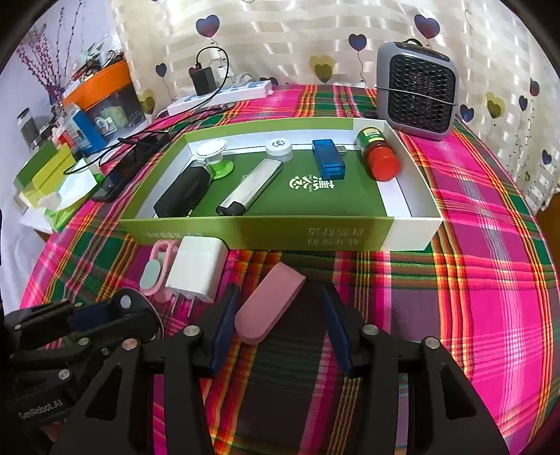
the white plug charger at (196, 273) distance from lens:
13 cm
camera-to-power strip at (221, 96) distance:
39 cm
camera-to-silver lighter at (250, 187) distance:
18 cm
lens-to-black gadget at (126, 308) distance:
11 cm
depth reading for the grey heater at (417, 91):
18 cm
